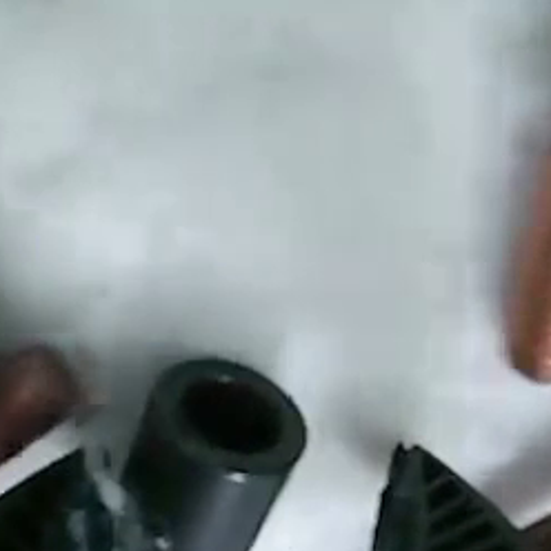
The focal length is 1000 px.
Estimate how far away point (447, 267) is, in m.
0.119
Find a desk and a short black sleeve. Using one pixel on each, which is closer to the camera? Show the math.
Desk: at (138, 14), depth ≈ 10.0 cm
Short black sleeve: at (203, 503), depth ≈ 12.3 cm
Depths: 10.0 < 12.3
Closer to the camera: desk
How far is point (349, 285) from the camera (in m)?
0.120
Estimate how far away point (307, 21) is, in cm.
10.0
